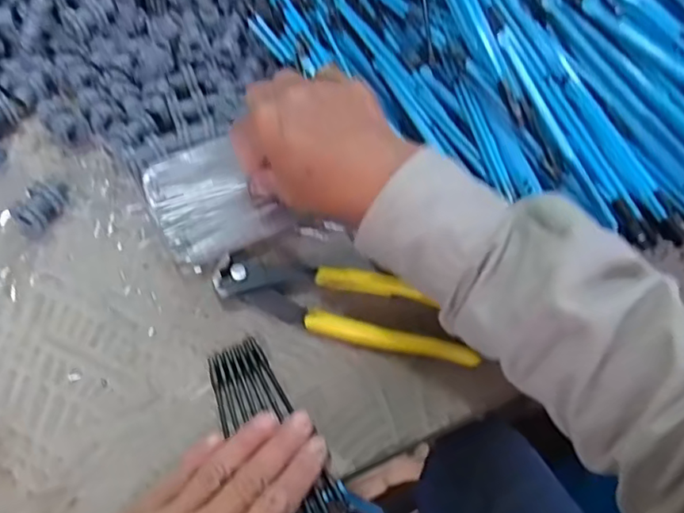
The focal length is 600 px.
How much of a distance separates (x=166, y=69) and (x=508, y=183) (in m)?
0.265

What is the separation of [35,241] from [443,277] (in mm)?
269

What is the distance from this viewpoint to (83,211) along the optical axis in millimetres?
408

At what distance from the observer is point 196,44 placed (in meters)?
0.452

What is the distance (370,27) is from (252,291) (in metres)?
0.210

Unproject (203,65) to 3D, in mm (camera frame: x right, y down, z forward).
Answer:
(-103, -140, 459)

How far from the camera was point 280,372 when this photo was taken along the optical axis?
35.2 cm

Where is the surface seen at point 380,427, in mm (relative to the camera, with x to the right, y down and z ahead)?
(22, 98, 335)

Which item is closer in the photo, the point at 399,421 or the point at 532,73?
the point at 399,421

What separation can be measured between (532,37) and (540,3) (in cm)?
2.3

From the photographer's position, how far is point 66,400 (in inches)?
13.31

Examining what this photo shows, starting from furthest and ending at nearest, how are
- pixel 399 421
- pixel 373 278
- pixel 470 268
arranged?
pixel 373 278
pixel 399 421
pixel 470 268

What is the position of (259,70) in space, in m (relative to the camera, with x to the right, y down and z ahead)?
(-0.062, -0.138, 0.464)

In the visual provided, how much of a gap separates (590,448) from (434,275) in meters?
0.112

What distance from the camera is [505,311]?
277mm

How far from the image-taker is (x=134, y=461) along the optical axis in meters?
0.319

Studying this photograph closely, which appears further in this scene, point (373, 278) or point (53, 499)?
point (373, 278)

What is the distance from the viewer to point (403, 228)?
30.1 cm

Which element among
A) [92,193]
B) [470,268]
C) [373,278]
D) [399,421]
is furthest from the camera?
[92,193]

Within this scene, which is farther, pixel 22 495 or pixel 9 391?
pixel 9 391

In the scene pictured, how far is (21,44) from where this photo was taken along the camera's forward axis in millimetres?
457

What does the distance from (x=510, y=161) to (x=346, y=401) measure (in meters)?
0.174

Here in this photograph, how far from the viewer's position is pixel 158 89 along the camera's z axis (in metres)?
0.448
